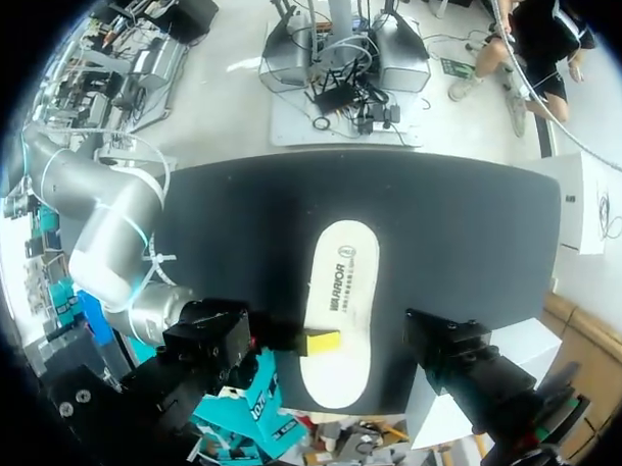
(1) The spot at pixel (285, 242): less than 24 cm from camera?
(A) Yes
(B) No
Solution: B
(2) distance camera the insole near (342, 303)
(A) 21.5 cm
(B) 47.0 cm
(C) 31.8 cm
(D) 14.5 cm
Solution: A
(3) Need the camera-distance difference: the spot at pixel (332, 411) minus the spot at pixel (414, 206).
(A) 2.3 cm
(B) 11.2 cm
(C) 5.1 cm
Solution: B
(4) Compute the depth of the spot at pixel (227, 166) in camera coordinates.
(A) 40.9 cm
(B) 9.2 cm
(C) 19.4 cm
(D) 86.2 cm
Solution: A
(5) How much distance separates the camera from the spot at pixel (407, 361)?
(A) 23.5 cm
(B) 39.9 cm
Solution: B
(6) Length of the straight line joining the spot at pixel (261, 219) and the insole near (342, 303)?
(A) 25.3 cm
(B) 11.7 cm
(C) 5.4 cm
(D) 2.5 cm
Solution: A
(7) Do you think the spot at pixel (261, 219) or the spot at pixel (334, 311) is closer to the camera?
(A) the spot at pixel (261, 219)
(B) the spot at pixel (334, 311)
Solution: B
